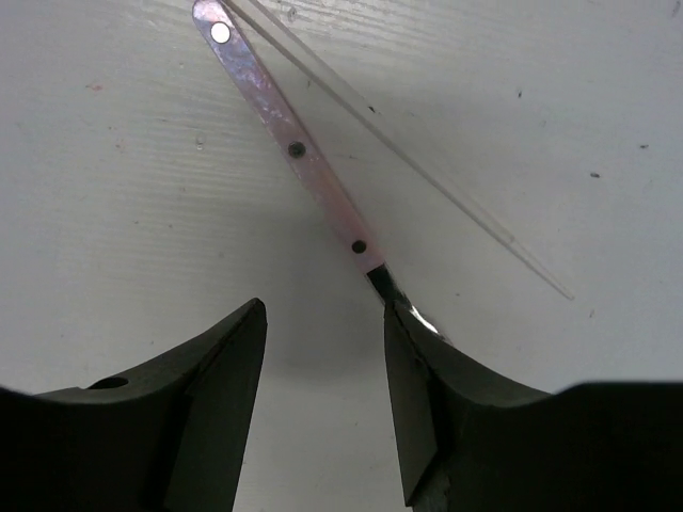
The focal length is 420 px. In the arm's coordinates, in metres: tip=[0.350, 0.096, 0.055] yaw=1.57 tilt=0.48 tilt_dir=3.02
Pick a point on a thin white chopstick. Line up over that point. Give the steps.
Thin white chopstick: at (426, 160)
Spot straight below the gripper: (321, 261)
Offset right in the picture: about 0.043 m
Offset up in the picture: about 0.045 m
Picture right, in the arm's axes = (cos(yaw), sin(yaw)) = (cos(1.57), sin(1.57)) = (0.001, 1.000)
Picture up, in the arm's axes = (-sin(yaw), cos(yaw)) = (-1.000, 0.001)
Move = offset right * picture right + offset up * picture up = 0.043 * (0.001, 1.000) + 0.045 * (-1.000, 0.001) = (-0.045, 0.043) m
New position = tip + move = (0.350, 0.096) + (-0.045, 0.043) = (0.305, 0.139) m
Distance to move = sqrt((-0.045)^2 + 0.043^2) = 0.062 m
Lined up before the move (within 0.02 m)? 0.062 >= 0.02, so no
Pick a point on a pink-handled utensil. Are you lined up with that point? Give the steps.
Pink-handled utensil: at (294, 145)
Spot straight below the gripper: (321, 261)
Offset right in the picture: about -0.011 m
Offset up in the picture: about 0.051 m
Picture right, in the arm's axes = (cos(yaw), sin(yaw)) = (cos(1.57), sin(1.57)) = (0.001, 1.000)
Picture up, in the arm's axes = (-sin(yaw), cos(yaw)) = (-1.000, 0.001)
Move = offset right * picture right + offset up * picture up = -0.011 * (0.001, 1.000) + 0.051 * (-1.000, 0.001) = (-0.051, -0.011) m
New position = tip + move = (0.350, 0.096) + (-0.051, -0.011) = (0.299, 0.085) m
Distance to move = sqrt((-0.051)^2 + (-0.011)^2) = 0.052 m
Lined up (within 0.02 m)? 0.052 >= 0.02, so no
